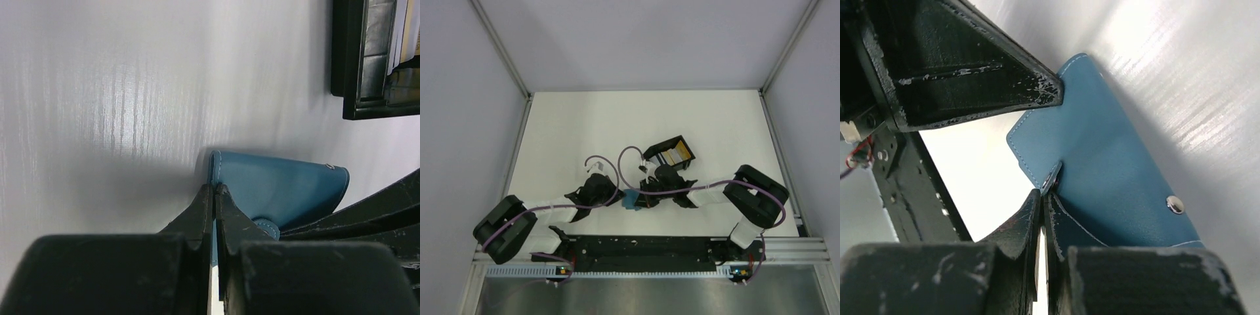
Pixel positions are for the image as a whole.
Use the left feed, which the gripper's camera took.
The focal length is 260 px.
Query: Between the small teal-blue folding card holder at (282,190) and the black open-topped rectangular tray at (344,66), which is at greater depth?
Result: The farther one is the black open-topped rectangular tray.
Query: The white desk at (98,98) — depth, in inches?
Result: It's about 4.0 inches away.
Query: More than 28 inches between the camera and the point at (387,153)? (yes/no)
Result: No.
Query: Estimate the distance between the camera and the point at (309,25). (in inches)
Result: 7.0 inches or so.
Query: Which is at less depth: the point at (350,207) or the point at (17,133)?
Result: Should be the point at (17,133).
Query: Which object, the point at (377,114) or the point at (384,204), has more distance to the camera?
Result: The point at (377,114) lies farther out.
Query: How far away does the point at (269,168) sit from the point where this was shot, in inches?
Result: I'd say 6.2 inches.
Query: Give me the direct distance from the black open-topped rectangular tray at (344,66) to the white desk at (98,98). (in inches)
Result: About 7.2 inches, straight-line.
